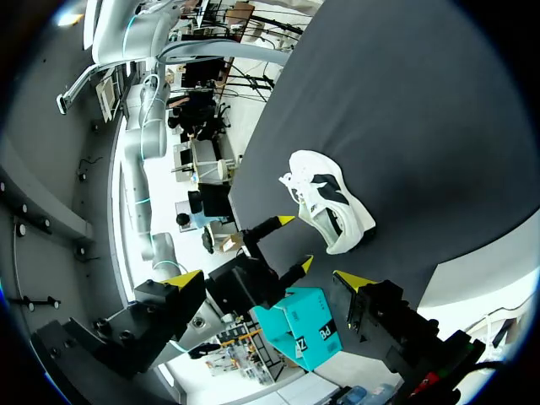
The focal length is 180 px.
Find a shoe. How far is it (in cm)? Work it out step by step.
Location: (314, 181)
Endpoints: (299, 216), (345, 186)
Apparent size = √((345 − 299)² + (216 − 186)²) = 55 px
Actual size ≈ 12.6 cm
Depth = focal length × actual size ÷ apparent size = 180 × 12.6 ÷ 55 = 41.2 cm
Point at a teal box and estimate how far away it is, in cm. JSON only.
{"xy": [299, 325], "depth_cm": 45.9}
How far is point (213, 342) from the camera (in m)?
2.346
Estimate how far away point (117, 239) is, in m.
2.361
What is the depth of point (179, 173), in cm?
342.9
